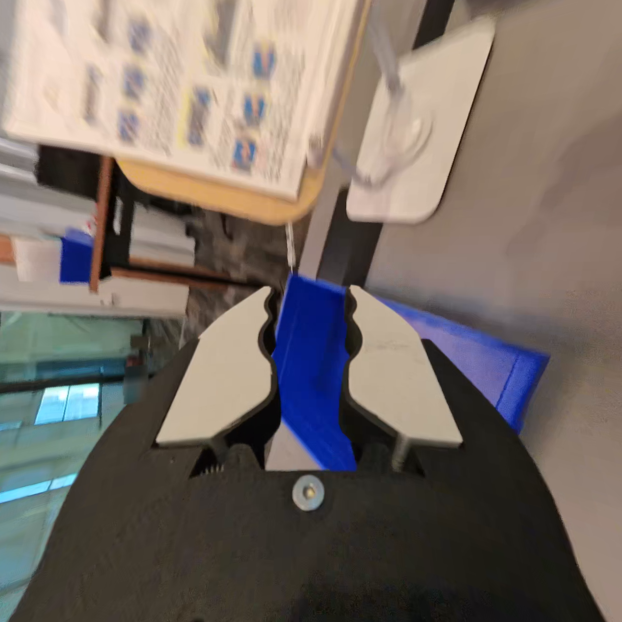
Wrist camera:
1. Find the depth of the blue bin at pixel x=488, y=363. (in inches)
10.7 in
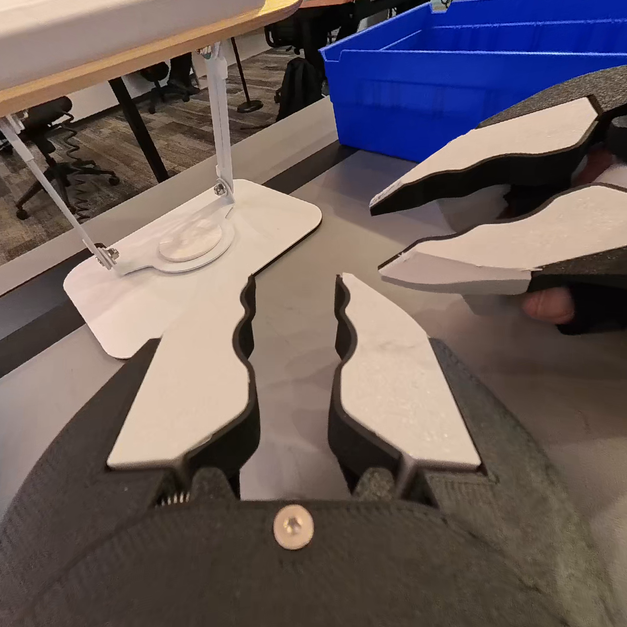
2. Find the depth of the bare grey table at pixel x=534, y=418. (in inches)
6.8 in
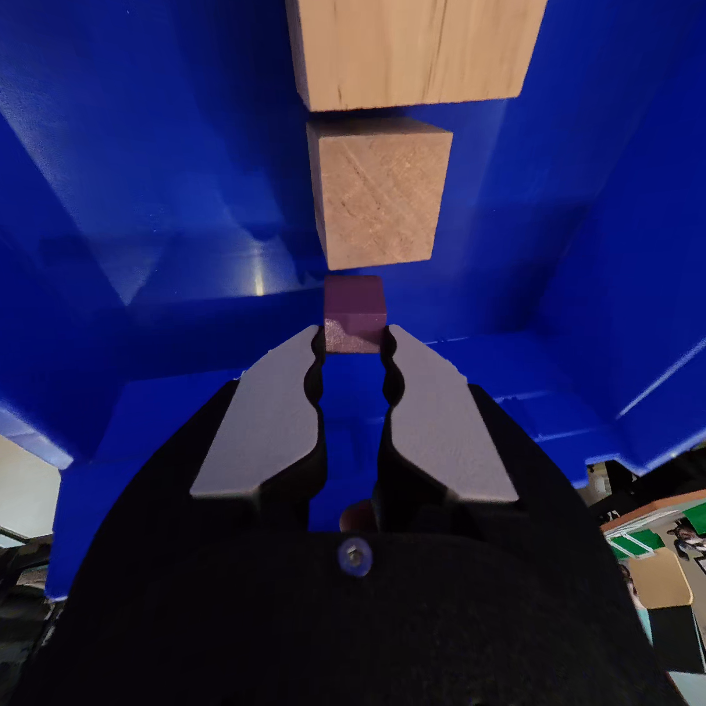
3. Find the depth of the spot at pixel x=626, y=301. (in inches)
5.7 in
